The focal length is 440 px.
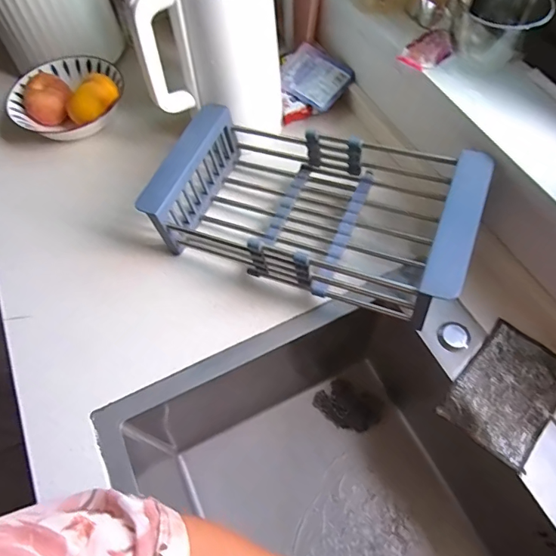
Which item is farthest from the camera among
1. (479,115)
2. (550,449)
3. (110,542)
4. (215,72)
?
(215,72)

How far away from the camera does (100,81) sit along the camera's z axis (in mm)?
668

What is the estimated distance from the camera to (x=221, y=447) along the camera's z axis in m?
0.669

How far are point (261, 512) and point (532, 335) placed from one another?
17.14 inches

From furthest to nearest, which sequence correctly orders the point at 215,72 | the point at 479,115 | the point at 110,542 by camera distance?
the point at 215,72
the point at 479,115
the point at 110,542

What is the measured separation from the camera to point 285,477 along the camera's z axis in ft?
2.136

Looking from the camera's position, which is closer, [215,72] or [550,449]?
[550,449]

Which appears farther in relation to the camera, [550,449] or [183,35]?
[183,35]

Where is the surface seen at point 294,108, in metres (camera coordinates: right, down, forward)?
(0.027, -0.265, 0.687)

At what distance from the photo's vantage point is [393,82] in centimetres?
64.9

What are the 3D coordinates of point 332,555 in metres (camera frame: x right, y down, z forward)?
(0.073, 0.372, 0.594)

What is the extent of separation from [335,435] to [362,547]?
14.6 centimetres

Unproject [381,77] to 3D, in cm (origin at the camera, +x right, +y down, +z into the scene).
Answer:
(15.6, -30.4, 66.7)

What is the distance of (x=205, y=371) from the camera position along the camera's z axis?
0.521 m

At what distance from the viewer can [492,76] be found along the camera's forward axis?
1.768ft

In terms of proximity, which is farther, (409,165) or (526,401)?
(409,165)

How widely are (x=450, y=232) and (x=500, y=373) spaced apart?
0.585 feet

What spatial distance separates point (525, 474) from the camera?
0.447 meters

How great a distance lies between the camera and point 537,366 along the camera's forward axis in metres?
0.496

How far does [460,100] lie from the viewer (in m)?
0.530

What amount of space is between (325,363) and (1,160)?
60.7 cm

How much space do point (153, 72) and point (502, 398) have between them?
1.865ft

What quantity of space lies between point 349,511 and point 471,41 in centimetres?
63.6
